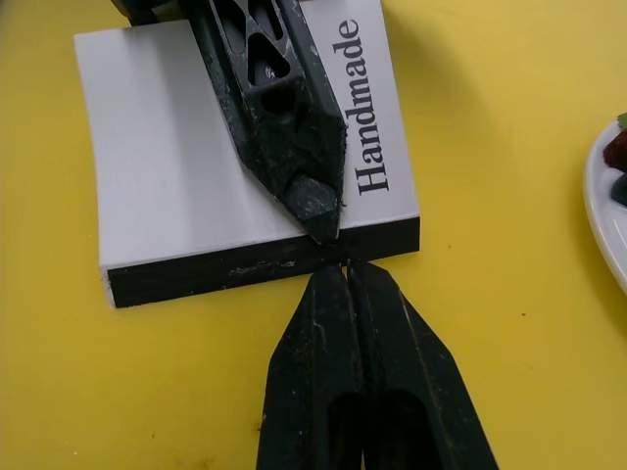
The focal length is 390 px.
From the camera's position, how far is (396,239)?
0.357 ft

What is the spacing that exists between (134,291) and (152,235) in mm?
15

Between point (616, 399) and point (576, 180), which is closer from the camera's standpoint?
point (616, 399)

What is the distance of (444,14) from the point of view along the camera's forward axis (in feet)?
0.607

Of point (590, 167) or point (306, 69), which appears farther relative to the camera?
point (590, 167)

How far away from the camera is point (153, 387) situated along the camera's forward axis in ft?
0.295

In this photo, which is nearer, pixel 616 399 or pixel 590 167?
pixel 616 399

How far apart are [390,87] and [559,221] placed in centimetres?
7.7

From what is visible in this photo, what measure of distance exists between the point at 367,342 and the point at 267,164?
0.050 metres

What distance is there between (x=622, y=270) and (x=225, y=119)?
121 mm

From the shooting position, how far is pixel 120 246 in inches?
3.73

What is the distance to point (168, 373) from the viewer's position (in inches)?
3.60

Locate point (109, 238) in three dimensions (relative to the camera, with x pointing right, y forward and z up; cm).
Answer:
(-5.1, 9.5, -0.2)

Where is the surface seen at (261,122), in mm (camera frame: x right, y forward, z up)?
(-13, 93, 27)

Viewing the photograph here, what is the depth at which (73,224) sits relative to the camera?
10.6 centimetres

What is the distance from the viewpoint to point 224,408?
9.0 centimetres

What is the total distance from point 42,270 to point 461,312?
0.115m

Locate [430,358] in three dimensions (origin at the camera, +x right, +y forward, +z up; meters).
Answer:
(0.020, 0.066, -0.022)

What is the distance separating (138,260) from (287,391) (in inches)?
2.16

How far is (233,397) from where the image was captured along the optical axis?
9.1 cm

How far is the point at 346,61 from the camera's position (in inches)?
4.24
